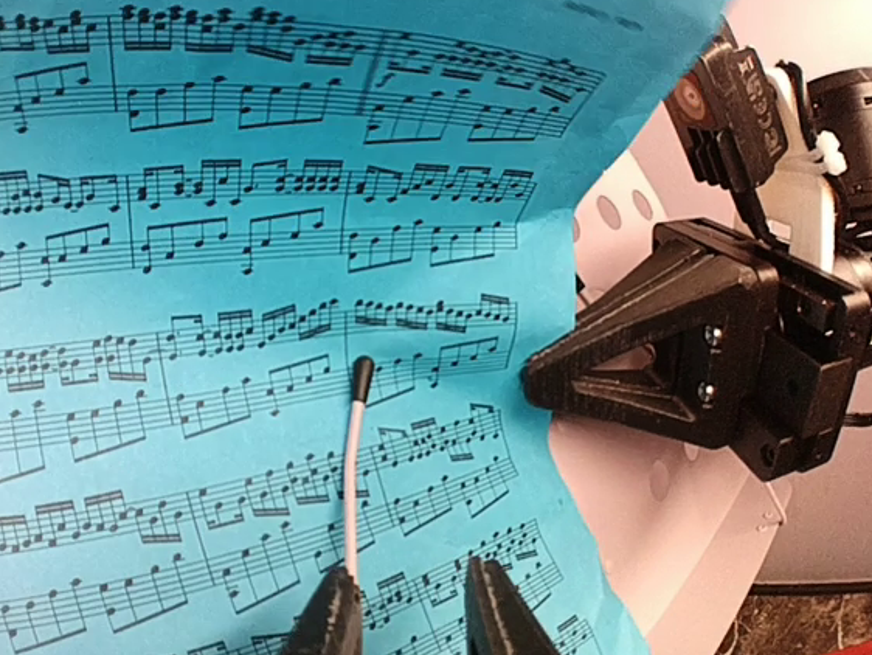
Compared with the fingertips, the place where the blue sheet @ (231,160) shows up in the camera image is higher.
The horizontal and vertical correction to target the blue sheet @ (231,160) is 4.1 cm left and 7.0 cm up.
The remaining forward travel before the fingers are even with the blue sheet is 5.3 cm.
